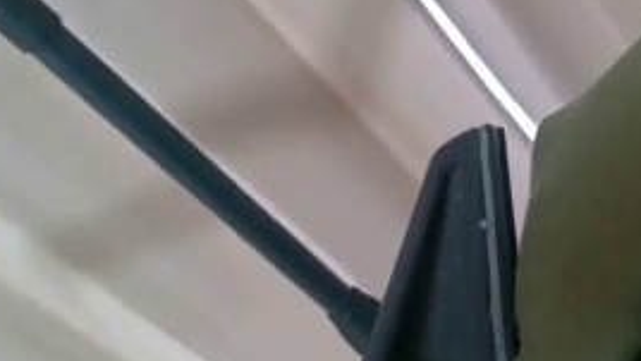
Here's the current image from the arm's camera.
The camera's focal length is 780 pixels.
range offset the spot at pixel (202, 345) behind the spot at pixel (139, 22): 13.3 centimetres
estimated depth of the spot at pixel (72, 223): 63.0 centimetres
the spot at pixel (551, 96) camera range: 59.6 centimetres
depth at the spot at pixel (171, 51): 58.2 centimetres
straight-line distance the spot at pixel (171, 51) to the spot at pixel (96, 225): 15.0 centimetres
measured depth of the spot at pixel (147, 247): 64.0 centimetres
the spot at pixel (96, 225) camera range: 63.0 centimetres
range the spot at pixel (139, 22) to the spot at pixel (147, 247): 17.6 centimetres
